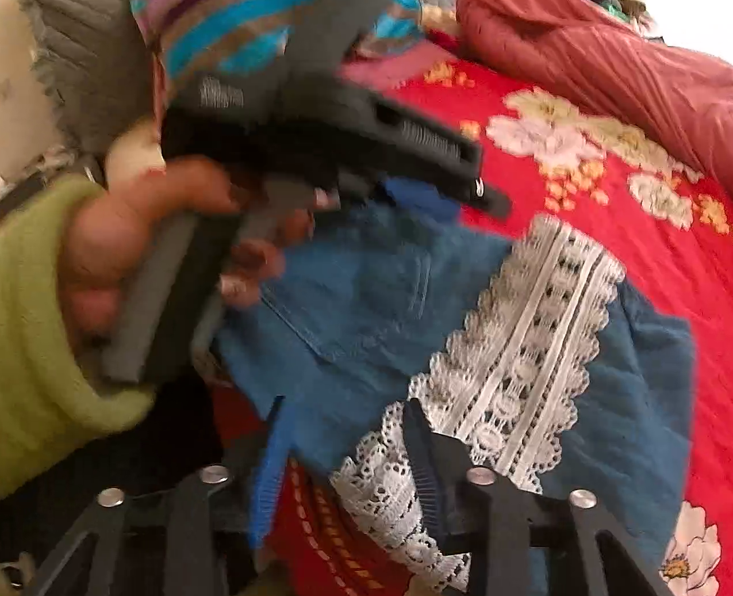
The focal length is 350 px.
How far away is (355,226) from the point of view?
246mm

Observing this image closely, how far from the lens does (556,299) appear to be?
0.578 ft

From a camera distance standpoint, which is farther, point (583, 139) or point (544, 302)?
point (583, 139)

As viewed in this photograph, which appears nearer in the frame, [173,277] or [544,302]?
[173,277]

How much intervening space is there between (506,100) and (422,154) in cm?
52.2

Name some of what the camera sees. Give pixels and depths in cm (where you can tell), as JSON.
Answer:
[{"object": "lace strip", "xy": [523, 356]}, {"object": "pants", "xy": [368, 310], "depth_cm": 20.7}]

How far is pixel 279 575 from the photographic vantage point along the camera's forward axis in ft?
0.578

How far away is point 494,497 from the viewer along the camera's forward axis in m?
0.066

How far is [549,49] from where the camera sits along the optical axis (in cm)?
54.4

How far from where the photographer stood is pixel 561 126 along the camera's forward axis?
0.432m

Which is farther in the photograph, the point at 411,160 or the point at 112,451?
the point at 112,451

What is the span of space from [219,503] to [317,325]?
13.7cm

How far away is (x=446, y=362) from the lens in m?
0.170

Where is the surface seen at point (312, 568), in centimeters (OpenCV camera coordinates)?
(-2.5, 13.4, 13.6)

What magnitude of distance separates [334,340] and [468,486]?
13.0 centimetres

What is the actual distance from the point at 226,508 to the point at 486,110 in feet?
1.855

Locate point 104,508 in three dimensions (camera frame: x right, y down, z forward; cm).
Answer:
(-6.1, 4.8, 5.4)

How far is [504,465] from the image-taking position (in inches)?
5.31
